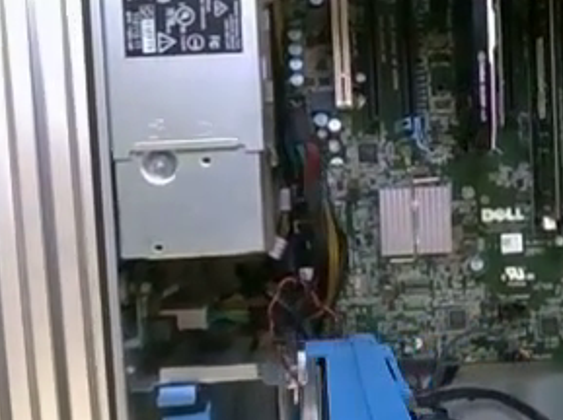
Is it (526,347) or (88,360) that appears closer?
(526,347)

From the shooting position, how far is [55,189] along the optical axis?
0.503 meters

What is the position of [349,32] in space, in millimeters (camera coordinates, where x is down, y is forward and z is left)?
(-107, 471, -42)

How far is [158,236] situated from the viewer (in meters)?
0.333

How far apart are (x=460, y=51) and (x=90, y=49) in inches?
9.41

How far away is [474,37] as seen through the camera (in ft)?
1.324

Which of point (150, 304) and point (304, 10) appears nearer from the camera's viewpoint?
point (150, 304)

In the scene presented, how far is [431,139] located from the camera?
1.549 feet

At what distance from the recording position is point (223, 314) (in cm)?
40.1

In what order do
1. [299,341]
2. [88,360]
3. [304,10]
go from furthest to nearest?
[88,360] → [304,10] → [299,341]

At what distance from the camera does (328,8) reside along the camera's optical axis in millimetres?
471

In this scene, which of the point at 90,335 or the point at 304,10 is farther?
the point at 90,335

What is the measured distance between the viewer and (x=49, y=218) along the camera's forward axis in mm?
503

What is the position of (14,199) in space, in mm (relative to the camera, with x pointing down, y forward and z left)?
(-6, 504, 174)

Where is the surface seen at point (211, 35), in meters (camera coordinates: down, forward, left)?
(-0.073, 0.332, 0.030)

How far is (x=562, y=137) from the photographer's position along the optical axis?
0.469m

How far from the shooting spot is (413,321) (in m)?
0.474

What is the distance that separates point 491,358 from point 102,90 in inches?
11.48

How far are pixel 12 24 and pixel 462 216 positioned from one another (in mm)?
313

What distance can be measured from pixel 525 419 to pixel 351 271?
0.148 meters

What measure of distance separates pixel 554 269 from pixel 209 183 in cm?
25.0

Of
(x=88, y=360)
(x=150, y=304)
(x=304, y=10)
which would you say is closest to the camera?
(x=150, y=304)

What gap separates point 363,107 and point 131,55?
182mm
